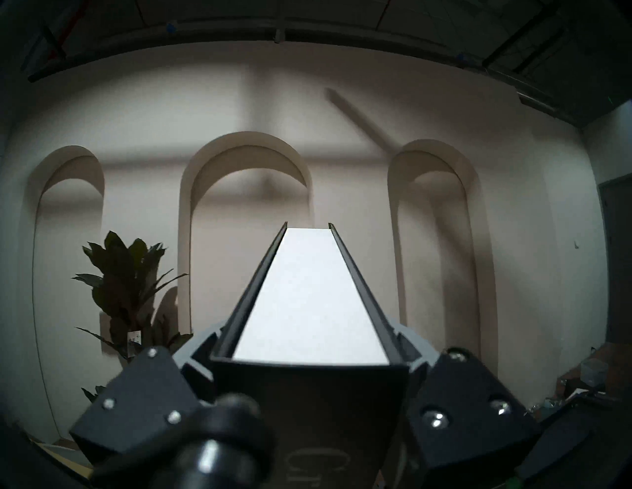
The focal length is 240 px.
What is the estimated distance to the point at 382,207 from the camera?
151.3 centimetres

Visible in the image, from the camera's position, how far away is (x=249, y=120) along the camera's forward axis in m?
1.473

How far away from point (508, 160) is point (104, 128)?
9.934 ft

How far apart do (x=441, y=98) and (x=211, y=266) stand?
2119mm

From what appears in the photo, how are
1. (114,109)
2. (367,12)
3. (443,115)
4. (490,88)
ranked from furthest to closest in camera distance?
(367,12)
(490,88)
(443,115)
(114,109)

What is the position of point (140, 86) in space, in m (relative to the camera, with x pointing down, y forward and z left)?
(-1.076, 1.409, 1.158)

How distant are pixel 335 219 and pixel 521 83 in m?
2.713

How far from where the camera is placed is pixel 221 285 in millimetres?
1507

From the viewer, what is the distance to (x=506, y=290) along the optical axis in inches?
61.21

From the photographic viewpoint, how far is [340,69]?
5.298 feet

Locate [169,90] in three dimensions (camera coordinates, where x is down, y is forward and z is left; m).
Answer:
(-1.022, 1.431, 0.930)

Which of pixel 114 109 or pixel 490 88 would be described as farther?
pixel 490 88

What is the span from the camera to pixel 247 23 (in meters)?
1.511

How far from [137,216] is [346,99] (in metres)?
1.537

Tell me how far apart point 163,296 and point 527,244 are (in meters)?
2.570

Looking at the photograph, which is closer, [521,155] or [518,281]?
[518,281]

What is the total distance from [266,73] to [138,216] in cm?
125.3

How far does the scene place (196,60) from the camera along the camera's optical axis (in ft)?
4.876

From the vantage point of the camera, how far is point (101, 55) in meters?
1.409

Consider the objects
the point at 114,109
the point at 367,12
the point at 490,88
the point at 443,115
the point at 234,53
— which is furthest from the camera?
the point at 367,12

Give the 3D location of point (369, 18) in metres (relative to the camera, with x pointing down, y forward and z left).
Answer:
(-3.148, 2.833, -0.844)

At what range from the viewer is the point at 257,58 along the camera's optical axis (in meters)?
1.545

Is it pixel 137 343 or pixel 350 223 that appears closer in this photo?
pixel 137 343
